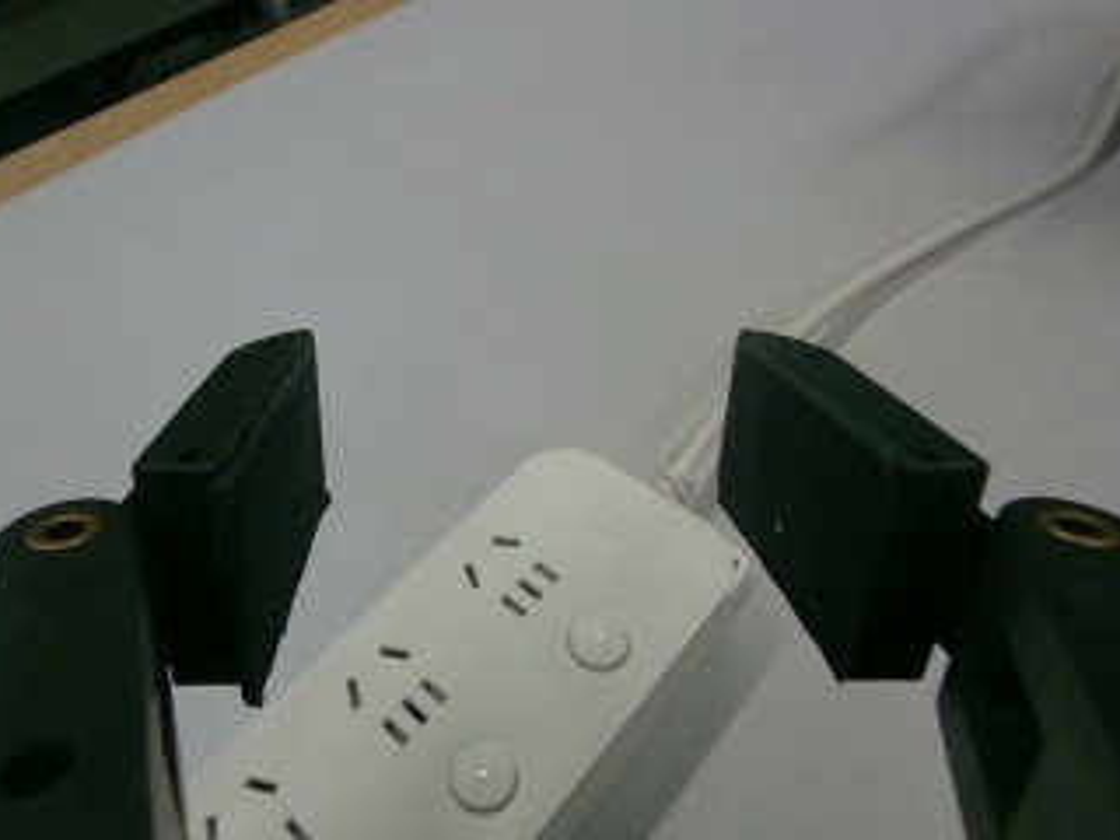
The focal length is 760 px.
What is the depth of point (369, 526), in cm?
25.1
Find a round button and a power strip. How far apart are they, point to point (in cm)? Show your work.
Round button: at (484, 771), depth ≈ 16.6 cm
Power strip: at (470, 715), depth ≈ 17.6 cm
Difference in the image plane ≈ 0.9 cm
Depth difference = 17.6 - 16.6 = 1.0 cm
Total distance = √(difference in the image plane² + depth difference²) = √(0.9² + 1.0²) = 1.3 cm
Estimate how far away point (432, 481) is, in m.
0.261
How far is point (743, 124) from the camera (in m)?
0.395
